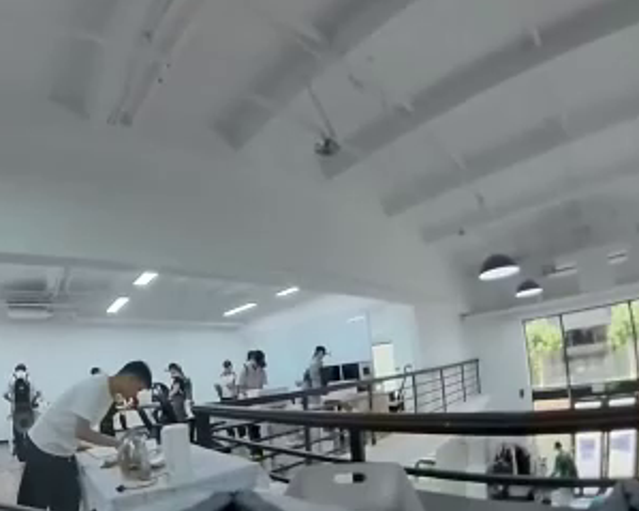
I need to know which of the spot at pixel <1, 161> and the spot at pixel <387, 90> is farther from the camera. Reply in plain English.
Farther: the spot at pixel <387, 90>
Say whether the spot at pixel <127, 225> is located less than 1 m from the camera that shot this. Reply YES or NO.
NO
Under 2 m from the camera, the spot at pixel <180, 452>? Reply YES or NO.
YES
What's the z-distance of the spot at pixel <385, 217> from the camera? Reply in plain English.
About 5.41 m from the camera.
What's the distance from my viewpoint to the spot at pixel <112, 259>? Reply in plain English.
2.05 m from the camera.
